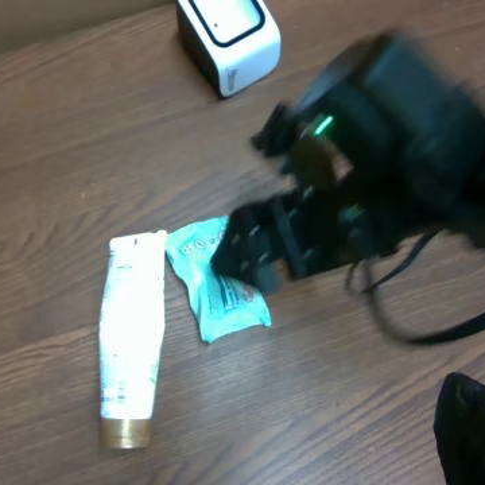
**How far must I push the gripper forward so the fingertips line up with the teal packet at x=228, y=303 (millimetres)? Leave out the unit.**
310

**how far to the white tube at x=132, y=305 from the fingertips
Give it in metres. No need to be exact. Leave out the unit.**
0.36

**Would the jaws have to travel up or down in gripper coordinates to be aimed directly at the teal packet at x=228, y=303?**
down

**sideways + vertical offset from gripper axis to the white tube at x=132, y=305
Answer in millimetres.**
left: 67, down: 181

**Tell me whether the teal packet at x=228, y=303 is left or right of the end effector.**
right

